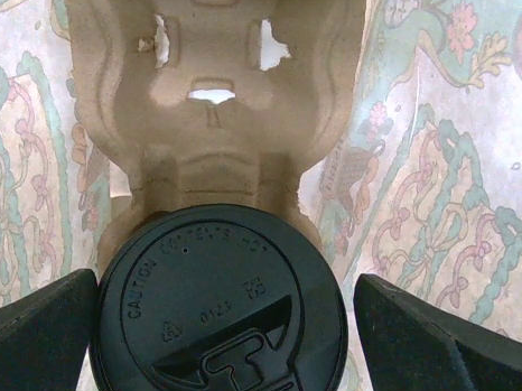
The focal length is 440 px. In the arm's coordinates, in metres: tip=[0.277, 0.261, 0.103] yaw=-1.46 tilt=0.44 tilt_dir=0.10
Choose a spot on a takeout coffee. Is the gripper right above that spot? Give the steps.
Takeout coffee: pixel (218, 334)
Where the gripper would land: (224, 281)
Gap right in the picture ≈ -0.002 m
Gap up in the picture ≈ -0.014 m
Picture right, in the arm's axes = (cos(yaw), sin(yaw)) = (cos(-1.46), sin(-1.46)) = (0.111, -0.994)
Picture up, in the arm's axes = (-sin(yaw), cos(yaw)) = (0.994, 0.111)
Move = gap right × picture right + gap up × picture up = -0.002 × (0.111, -0.994) + (-0.014) × (0.994, 0.111) = (-0.014, 0.000) m
New position = tip + move = (0.277, 0.261) + (-0.014, 0.000) = (0.263, 0.261) m
Length of the move = √((-0.014)² + 0.000²) = 0.014 m
Lined up (within 0.02 m)? 0.014 < 0.02, so yes
